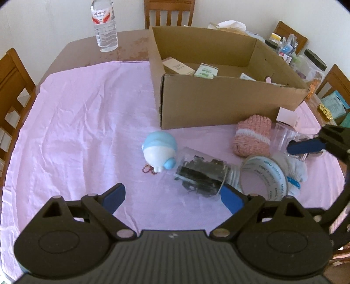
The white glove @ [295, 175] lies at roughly 20 centimeters from the camera.
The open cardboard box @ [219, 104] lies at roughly 23 centimeters from the camera.
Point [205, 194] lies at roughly 19 centimeters from the camera.
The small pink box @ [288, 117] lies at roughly 24 centimeters from the camera.
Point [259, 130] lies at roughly 24 centimeters from the camera.
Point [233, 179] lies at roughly 18 centimeters from the camera.
